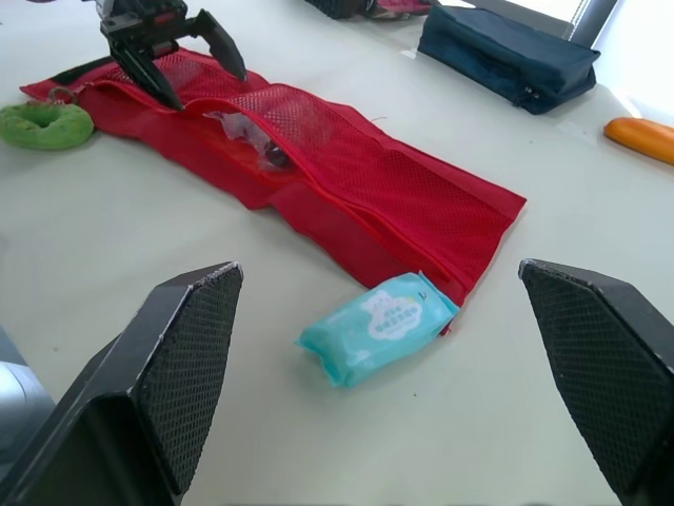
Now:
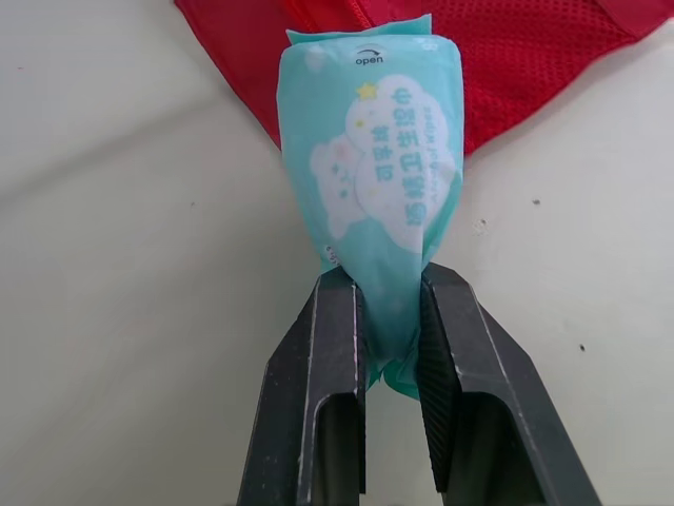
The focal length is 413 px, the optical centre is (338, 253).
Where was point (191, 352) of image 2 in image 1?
[236, 404]
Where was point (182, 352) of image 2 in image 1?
[232, 405]
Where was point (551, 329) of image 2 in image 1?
[399, 382]
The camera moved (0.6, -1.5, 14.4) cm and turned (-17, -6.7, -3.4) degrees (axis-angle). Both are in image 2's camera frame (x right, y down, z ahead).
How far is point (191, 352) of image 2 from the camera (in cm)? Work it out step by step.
Match in image 1: (236, 404)
Lens distortion: small
Corrected for the turn = (236, 404) rotated by (17, 6.7, 3.4) degrees = (286, 269)
Shift in x = 286 - 191 = 95 px
Pixels from centre = 286 - 338 = -52 px
Depth = (focal length × move right - pixels from centre × move ahead) / shift = (413 × 0.6 - (-52) × 14.4) / 95 = (247.8 - (-748.8)) / 95 = 996.6 / 95 = 10.5 cm
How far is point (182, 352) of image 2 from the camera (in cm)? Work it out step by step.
Match in image 1: (232, 405)
Lens distortion: small
Corrected for the turn = (232, 405) rotated by (17, 6.7, 3.4) degrees = (282, 270)
Shift in x = 282 - 182 = 100 px
Pixels from centre = 282 - 338 = -56 px
Depth = (focal length × move right - pixels from centre × move ahead) / shift = (413 × 0.6 - (-56) × 14.4) / 100 = (247.8 - (-806.4)) / 100 = 1054.2 / 100 = 10.5 cm
